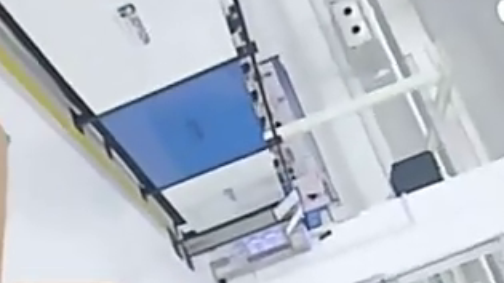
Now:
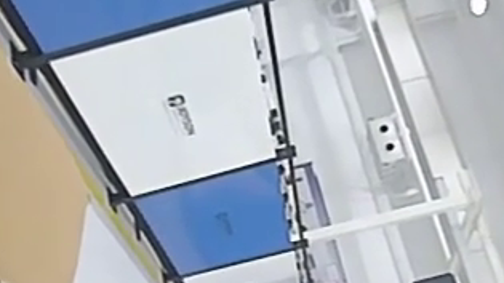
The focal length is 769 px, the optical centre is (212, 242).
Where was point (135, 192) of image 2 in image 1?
[99, 110]
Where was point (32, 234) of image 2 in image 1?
out of view
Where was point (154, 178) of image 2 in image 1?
[116, 93]
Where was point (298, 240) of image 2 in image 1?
[272, 137]
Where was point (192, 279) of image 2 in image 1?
[171, 190]
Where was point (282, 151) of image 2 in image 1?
[243, 48]
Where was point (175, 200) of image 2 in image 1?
[141, 113]
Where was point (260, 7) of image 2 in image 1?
out of view
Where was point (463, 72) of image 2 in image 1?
out of view
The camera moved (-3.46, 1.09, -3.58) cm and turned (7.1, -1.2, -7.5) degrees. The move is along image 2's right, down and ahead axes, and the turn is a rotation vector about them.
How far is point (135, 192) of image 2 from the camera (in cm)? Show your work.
Match in image 1: (99, 110)
Lens distortion: small
Without the rotation = (99, 110) rotated by (-7.1, 1.2, 7.5) degrees = (129, 194)
Shift in x = 129 - 135 = -6 px, too small to triangulate
Estimated depth ≈ 454.2 cm
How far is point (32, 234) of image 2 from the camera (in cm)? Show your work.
Match in image 1: out of view, so can't triangulate
Estimated depth ≈ 53.9 cm
